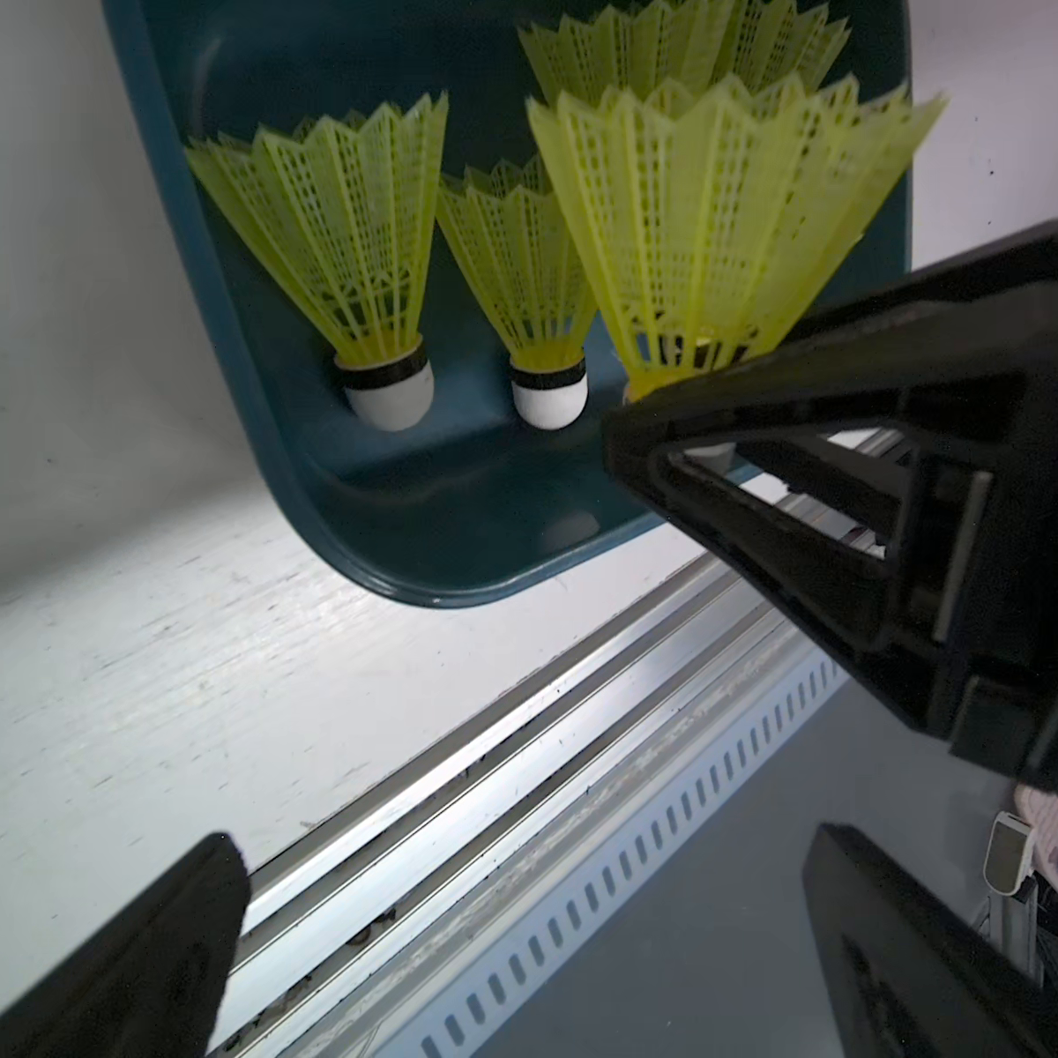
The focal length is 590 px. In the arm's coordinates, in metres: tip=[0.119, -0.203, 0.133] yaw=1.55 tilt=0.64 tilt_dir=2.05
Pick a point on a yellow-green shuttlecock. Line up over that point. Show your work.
Yellow-green shuttlecock: pixel (724, 192)
Spot straight below the gripper: (335, 626)
Gap right in the image: about 0.045 m
Gap up in the image: about 0.102 m
Image right, in the arm's axes = (cos(yaw), sin(yaw)) = (cos(1.55), sin(1.55)) = (0.021, 1.000)
Image up, in the arm's axes = (-sin(yaw), cos(yaw)) = (-1.000, 0.021)
Move = gap right * image right + gap up * image up = 0.045 * (0.021, 1.000) + 0.102 * (-1.000, 0.021) = (-0.101, 0.047) m
New position = tip + move = (0.119, -0.203) + (-0.101, 0.047) = (0.018, -0.156) m
Length of the move = sqrt((-0.101)^2 + 0.047^2) = 0.111 m
Lined up already (within 0.02 m)? 0.111 >= 0.02, so no
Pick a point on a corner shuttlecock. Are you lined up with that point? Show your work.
Corner shuttlecock: pixel (324, 196)
Spot straight below the gripper: (335, 626)
Gap right in the image: about -0.008 m
Gap up in the image: about 0.110 m
Image right, in the arm's axes = (cos(yaw), sin(yaw)) = (cos(1.55), sin(1.55)) = (0.021, 1.000)
Image up, in the arm's axes = (-sin(yaw), cos(yaw)) = (-1.000, 0.021)
Move = gap right * image right + gap up * image up = -0.008 * (0.021, 1.000) + 0.110 * (-1.000, 0.021) = (-0.110, -0.006) m
New position = tip + move = (0.119, -0.203) + (-0.110, -0.006) = (0.009, -0.209) m
Length of the move = sqrt((-0.110)^2 + (-0.006)^2) = 0.110 m
Lined up (within 0.02 m)? 0.110 >= 0.02, so no
